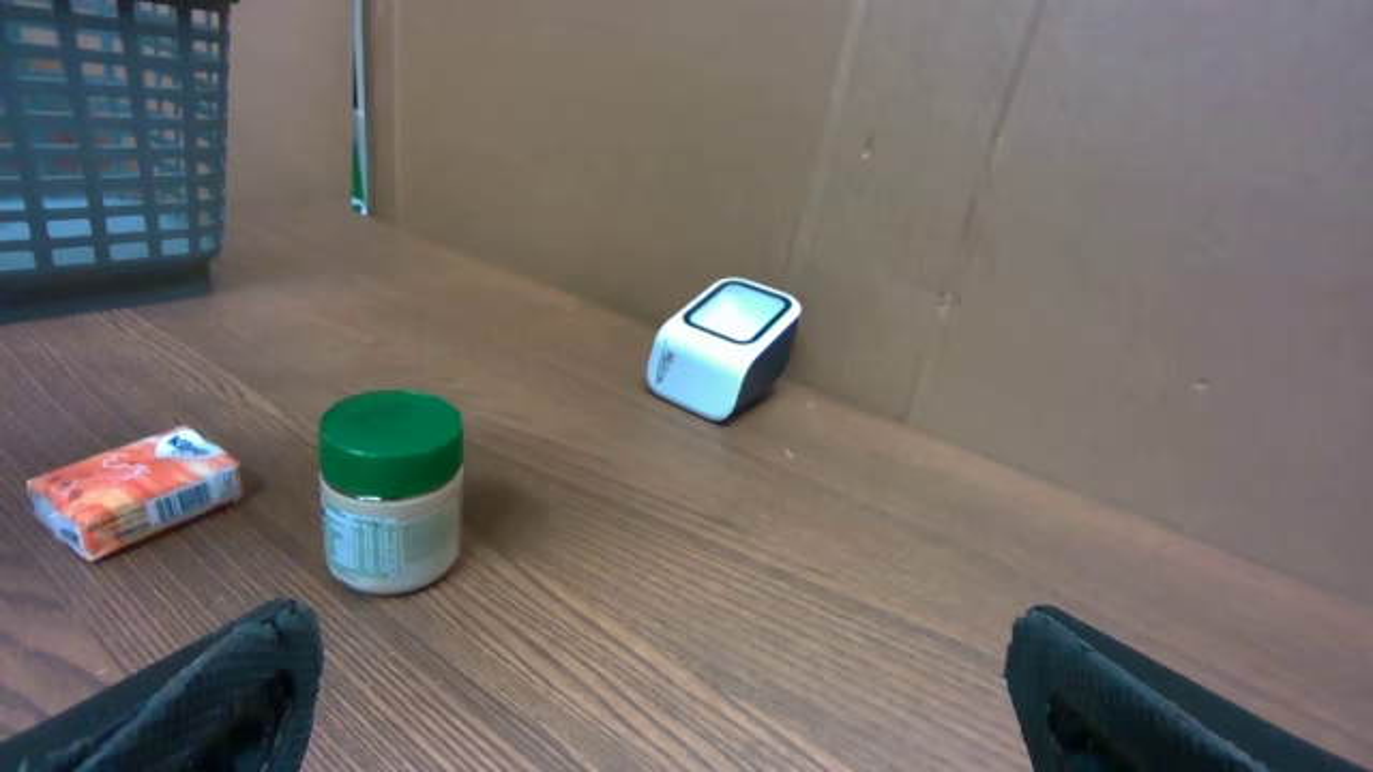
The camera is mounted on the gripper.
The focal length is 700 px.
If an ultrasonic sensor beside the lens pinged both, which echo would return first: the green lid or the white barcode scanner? the green lid
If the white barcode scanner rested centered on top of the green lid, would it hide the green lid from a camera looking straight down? yes
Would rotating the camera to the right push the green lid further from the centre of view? yes
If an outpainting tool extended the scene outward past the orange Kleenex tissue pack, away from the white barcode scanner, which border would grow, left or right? left
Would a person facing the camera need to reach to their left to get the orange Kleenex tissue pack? no
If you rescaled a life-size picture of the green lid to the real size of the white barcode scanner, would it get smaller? no
